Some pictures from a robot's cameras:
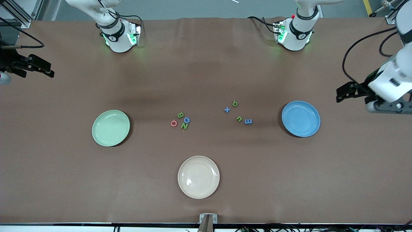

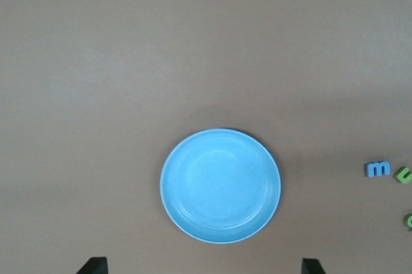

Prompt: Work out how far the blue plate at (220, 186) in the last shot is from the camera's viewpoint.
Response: Roughly 56.3 cm.

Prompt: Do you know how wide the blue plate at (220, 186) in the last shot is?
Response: Roughly 20.2 cm.

